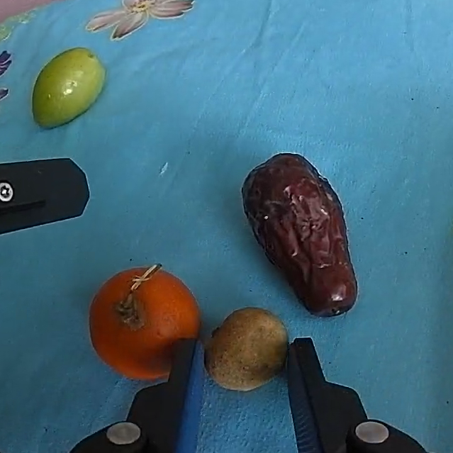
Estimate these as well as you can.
Q1. Please work out how wide the dark wrinkled date seen at x=295, y=215 is.
a. 2.8 cm
b. 1.7 cm
A1. a.

Q2. How far would I have to move to get from the green fruit seen at x=66, y=86 to the dark wrinkled date seen at x=295, y=215 in a straight line?
a. 9.2 cm
b. 5.1 cm
c. 16.4 cm
A2. c.

Q3. Exceeds 4 cm in width: the small brown fruit seen at x=244, y=355?
a. Yes
b. No
A3. b.

Q4. Tell me the actual length of the dark wrinkled date seen at x=295, y=215.
a. 5.3 cm
b. 2.6 cm
A4. a.

Q5. I want the one farther from the camera, the green fruit seen at x=66, y=86 or the small brown fruit seen at x=244, y=355.
a. the small brown fruit
b. the green fruit
A5. b.

